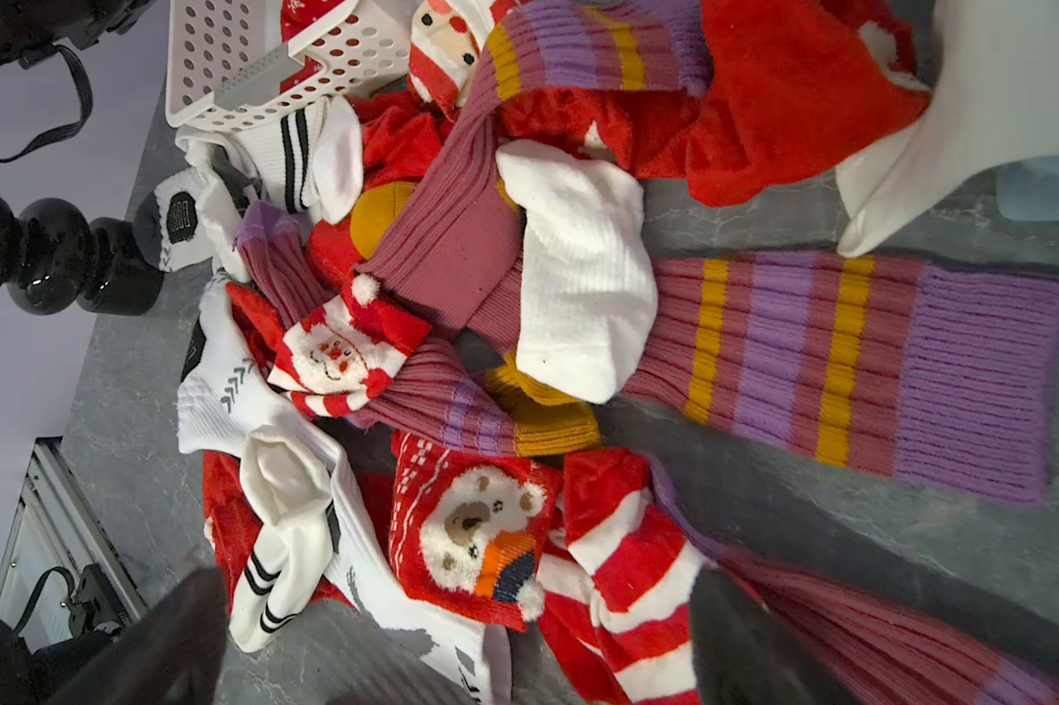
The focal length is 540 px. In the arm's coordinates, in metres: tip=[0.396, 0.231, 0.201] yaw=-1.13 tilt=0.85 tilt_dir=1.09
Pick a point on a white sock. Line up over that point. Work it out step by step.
White sock: at (1015, 36)
Where the gripper would land: (666, 493)
Gap right in the image ~ 0.105 m
Gap up in the image ~ 0.121 m
Image right, in the arm's axes = (cos(yaw), sin(yaw)) = (cos(-1.13), sin(-1.13)) = (0.427, -0.904)
Image up, in the arm's axes = (-sin(yaw), cos(yaw)) = (0.904, 0.427)
Move = gap right * image right + gap up * image up = 0.105 * (0.427, -0.904) + 0.121 * (0.904, 0.427) = (0.154, -0.043) m
New position = tip + move = (0.396, 0.231) + (0.154, -0.043) = (0.550, 0.188) m
Length of the move = sqrt(0.154**2 + (-0.043)**2) = 0.160 m
Already lined up (within 0.02 m)? 0.160 >= 0.02, so no
